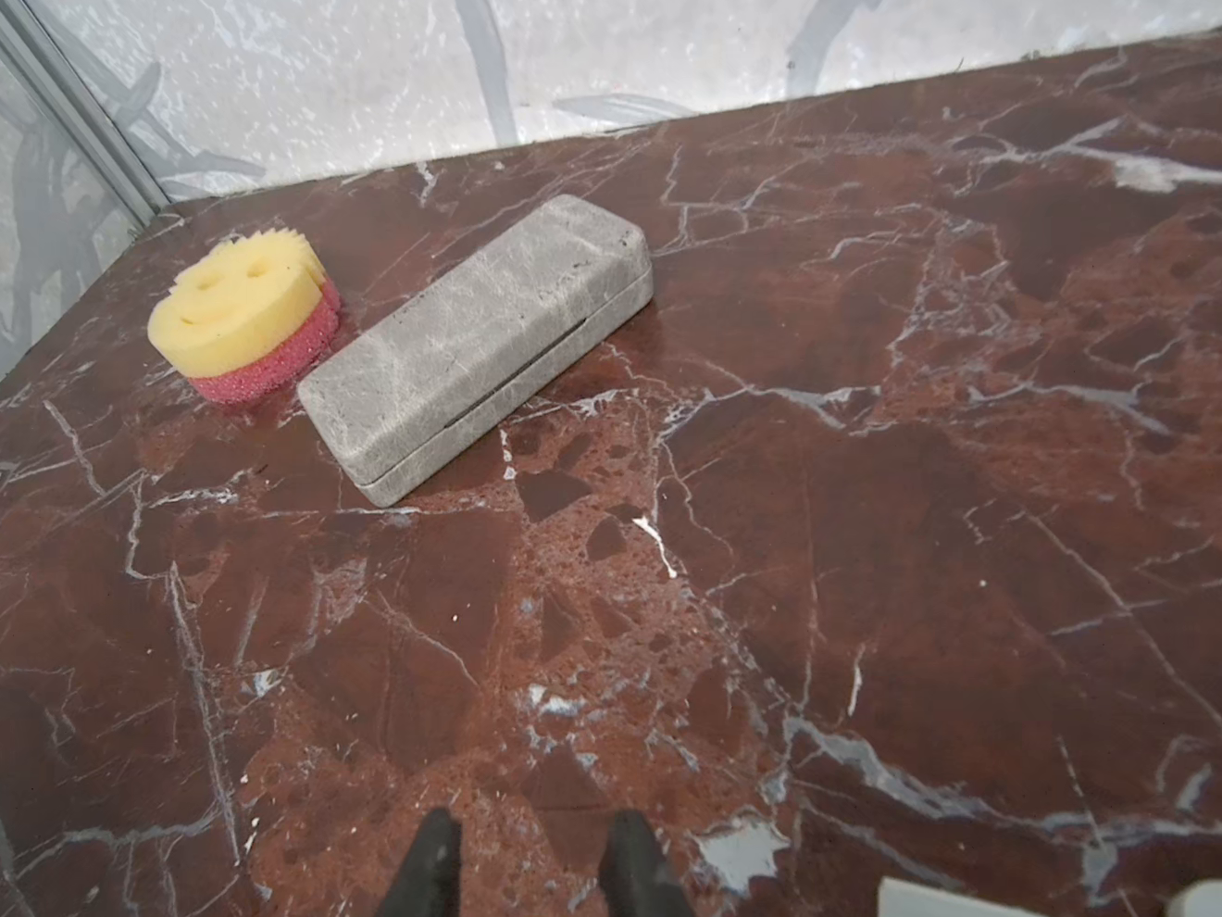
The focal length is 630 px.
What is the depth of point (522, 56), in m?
0.43
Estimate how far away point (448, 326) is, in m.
0.27
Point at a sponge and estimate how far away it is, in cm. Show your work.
Location: (243, 323)
Edge pixels: (177, 370), (319, 263)
Size in the image = sqrt((319 - 177)^2 + (370 - 263)^2) = 178 px
True size ≈ 9.3 cm
Distance from the camera = focal length * true size / size in the image = 630 * 9.3 / 178 = 32.9 cm
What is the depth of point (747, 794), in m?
0.17
